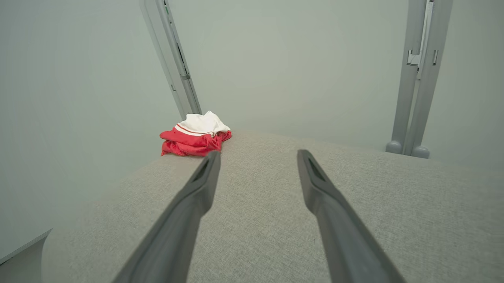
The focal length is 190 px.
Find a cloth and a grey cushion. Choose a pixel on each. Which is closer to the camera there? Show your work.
Cloth: pixel (197, 136), depth ≈ 49.2 cm
Grey cushion: pixel (426, 203), depth ≈ 23.2 cm
Comparison: 23.2 < 49.2
Answer: grey cushion
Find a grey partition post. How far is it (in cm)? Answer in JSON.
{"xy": [394, 146], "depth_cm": 59.3}
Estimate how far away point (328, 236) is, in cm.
7.0
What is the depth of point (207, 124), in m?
0.530
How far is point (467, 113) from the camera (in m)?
0.453
